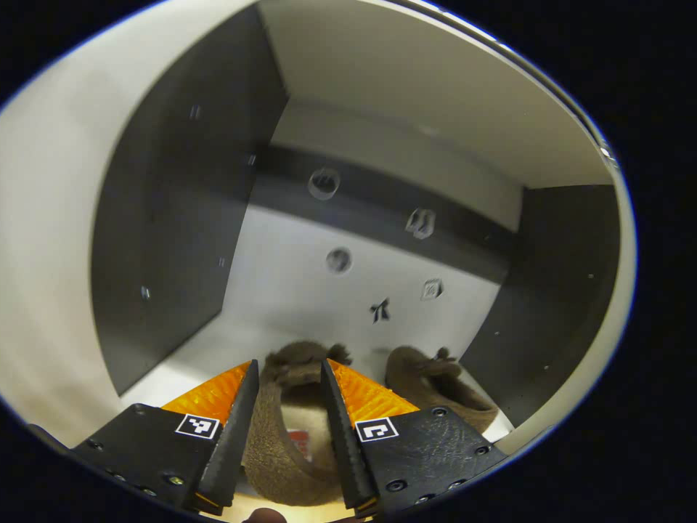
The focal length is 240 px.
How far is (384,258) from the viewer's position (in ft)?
1.077

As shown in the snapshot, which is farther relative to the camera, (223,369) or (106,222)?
(223,369)

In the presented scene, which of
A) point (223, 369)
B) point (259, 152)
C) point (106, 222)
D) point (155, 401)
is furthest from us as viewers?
point (259, 152)

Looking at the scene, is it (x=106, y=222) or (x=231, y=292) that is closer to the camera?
(x=106, y=222)

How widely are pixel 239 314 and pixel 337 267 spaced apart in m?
0.167

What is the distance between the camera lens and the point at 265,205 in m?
0.295

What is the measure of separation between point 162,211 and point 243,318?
9.63 inches

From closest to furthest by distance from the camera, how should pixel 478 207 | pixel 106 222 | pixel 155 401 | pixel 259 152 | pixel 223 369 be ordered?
pixel 106 222 → pixel 155 401 → pixel 223 369 → pixel 259 152 → pixel 478 207

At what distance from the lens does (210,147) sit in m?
0.144

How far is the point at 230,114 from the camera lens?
5.75 inches

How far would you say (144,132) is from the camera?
0.217 ft

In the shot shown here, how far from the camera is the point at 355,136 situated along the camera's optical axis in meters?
0.295

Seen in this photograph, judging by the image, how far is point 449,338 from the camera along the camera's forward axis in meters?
0.368

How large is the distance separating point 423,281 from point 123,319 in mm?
360

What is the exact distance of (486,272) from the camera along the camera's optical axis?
1.175 ft

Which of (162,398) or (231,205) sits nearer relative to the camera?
(162,398)

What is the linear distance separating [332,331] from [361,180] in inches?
9.93

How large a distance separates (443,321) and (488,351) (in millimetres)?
118

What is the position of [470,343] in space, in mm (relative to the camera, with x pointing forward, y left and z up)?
(380, -245, -172)

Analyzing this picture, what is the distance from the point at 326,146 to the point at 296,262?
0.635 ft

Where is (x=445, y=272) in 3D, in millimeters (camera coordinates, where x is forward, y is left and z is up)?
(346, -155, -19)

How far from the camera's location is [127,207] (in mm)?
79

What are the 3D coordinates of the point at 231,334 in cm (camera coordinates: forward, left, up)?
(27.4, 15.5, -11.5)
